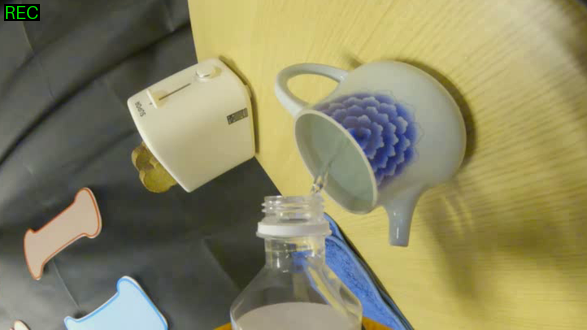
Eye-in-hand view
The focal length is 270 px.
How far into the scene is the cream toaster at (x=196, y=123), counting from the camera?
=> 33.5 cm
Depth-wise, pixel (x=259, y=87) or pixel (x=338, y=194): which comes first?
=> Pixel (x=338, y=194)
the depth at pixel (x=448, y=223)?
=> 15.0 cm
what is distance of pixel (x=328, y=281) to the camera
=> 10.2 cm
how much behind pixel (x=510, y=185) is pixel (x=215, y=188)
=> 45.5 cm
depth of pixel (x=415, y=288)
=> 23.0 cm
